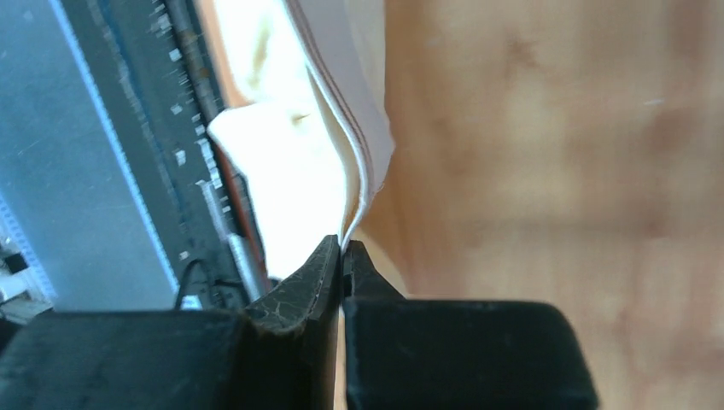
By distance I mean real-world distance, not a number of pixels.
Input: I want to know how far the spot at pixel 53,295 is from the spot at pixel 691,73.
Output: Roughly 808mm in a straight line.
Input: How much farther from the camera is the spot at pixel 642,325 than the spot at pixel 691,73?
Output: By about 48mm.
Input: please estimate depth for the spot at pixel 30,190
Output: It's roughly 482mm from the lens.
